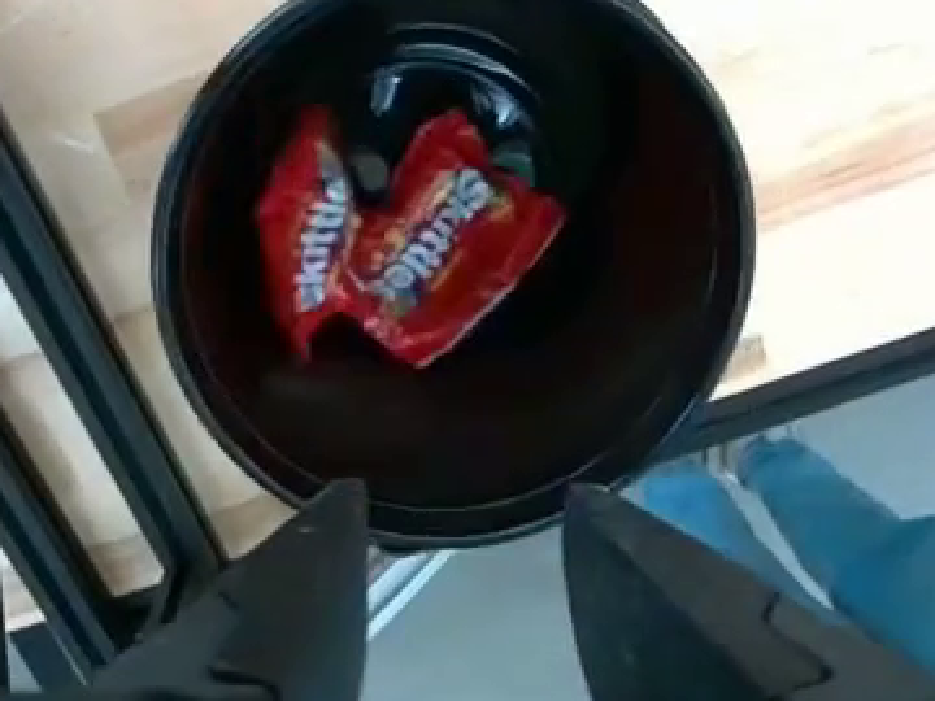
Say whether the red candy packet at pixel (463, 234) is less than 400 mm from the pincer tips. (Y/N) Y
